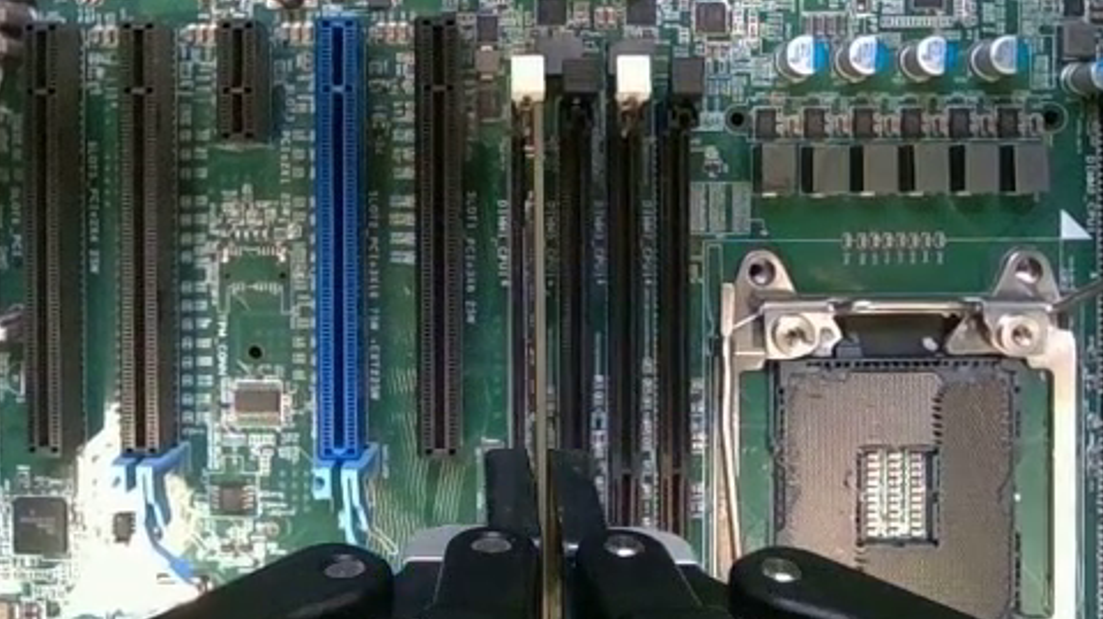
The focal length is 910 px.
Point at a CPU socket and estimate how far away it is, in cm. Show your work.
Position in the image: (896, 488)
Opposite edges: (719, 451), (1076, 451)
Size in the image = 1076 - 719 = 357 px
Real size ≈ 7.6 cm
Distance = focal length · real size / size in the image = 910 · 7.6 / 357 = 19.4 cm
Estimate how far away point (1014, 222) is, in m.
0.190
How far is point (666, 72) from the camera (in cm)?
19.1
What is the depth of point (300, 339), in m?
0.194
